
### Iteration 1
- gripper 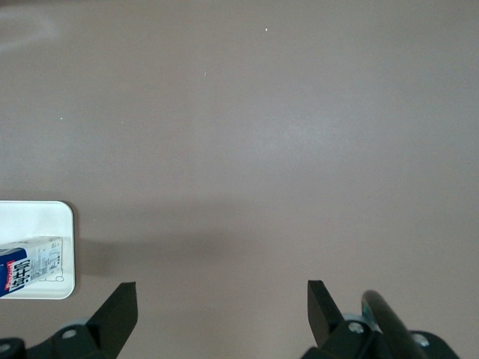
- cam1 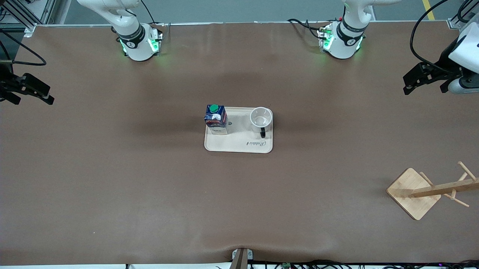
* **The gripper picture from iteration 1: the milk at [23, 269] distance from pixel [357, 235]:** 646 millimeters
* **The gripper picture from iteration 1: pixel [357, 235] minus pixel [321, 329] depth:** 489 millimeters

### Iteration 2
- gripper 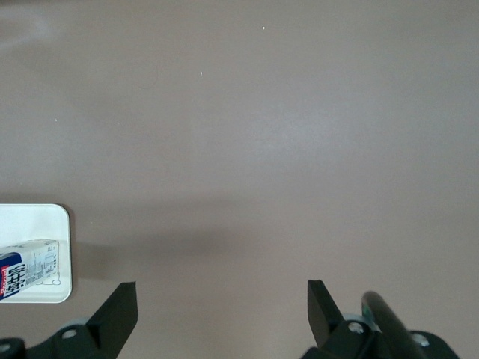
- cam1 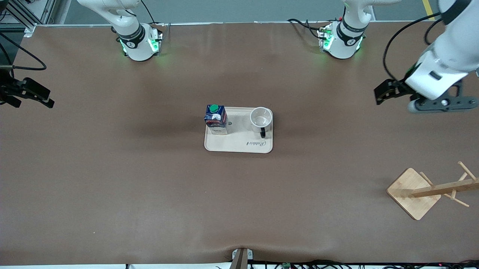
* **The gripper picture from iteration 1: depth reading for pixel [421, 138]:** 596 millimeters

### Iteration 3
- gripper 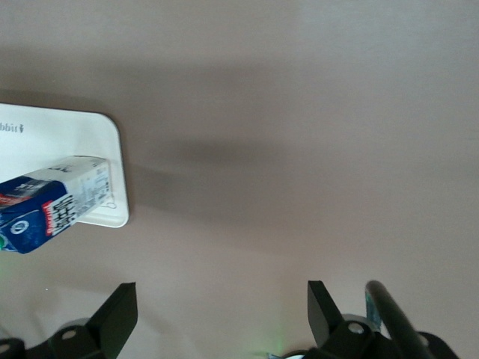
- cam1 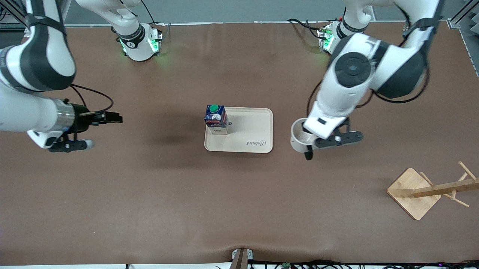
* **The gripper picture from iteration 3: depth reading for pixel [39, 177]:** 405 millimeters
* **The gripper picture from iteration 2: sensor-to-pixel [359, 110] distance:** 586 millimeters
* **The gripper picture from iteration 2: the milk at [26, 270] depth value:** 527 millimeters
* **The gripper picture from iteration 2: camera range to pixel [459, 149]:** 585 millimeters
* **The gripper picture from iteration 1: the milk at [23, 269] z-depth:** 515 millimeters
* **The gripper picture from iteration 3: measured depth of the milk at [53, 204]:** 379 millimeters
